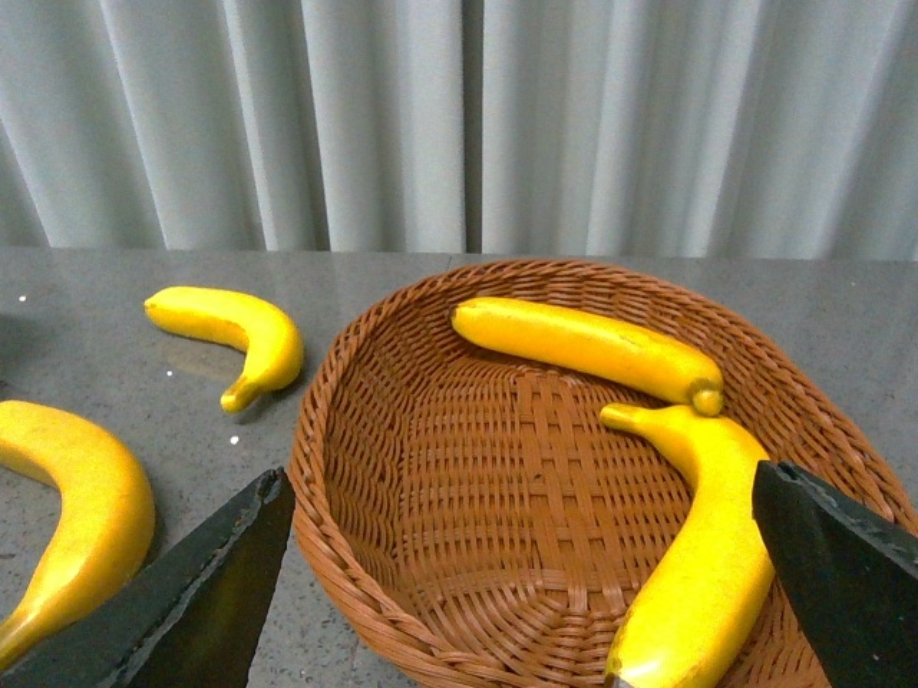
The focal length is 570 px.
> Can you tell me the distance from the gripper's fingers to the yellow banana at <623, 351> in cm?
Something like 27.3 cm.
> From the hand camera, give the curved banana at <101, 541>'s vertical offset from the gripper centerline. (in cm)
Roughly 12.4 cm down.
> Compute the distance between the fingertips and the brown wicker basket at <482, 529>. (in cm)
About 19.0 cm from the brown wicker basket.
> Looking at the image, how far left or right of the fingertips is the curved banana at <101, 541> in cm?
My estimate is 16.3 cm left.
> What is the remaining forward travel for the fingers to reach the curved banana at <101, 541> in cm?
About 9.4 cm along the axis.
